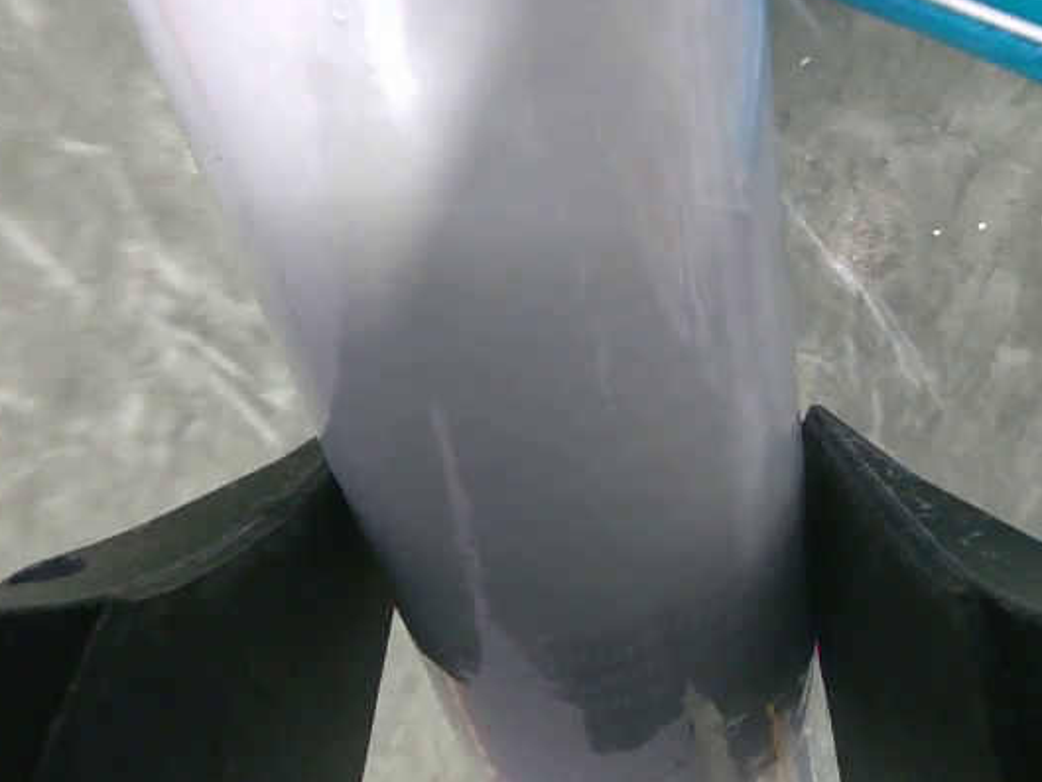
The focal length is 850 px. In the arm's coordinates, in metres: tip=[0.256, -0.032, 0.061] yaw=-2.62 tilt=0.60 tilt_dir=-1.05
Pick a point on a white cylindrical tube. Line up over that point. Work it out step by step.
White cylindrical tube: pixel (454, 18)
Where the gripper would land: (611, 420)
Error right in the picture: about -0.010 m
Error up in the picture: about 0.063 m
Picture right, in the arm's axes = (cos(yaw), sin(yaw)) = (cos(-2.62), sin(-2.62)) = (-0.867, -0.498)
Picture up, in the arm's axes = (-sin(yaw), cos(yaw)) = (0.498, -0.867)
Move = error right * picture right + error up * picture up = -0.010 * (-0.867, -0.498) + 0.063 * (0.498, -0.867) = (0.040, -0.050) m
Goal = tip + move = (0.256, -0.032) + (0.040, -0.050) = (0.296, -0.082) m
Length of the move = sqrt(0.040^2 + (-0.050)^2) = 0.064 m
Lined up to begin with (within 0.02 m)? 0.064 >= 0.02, so no
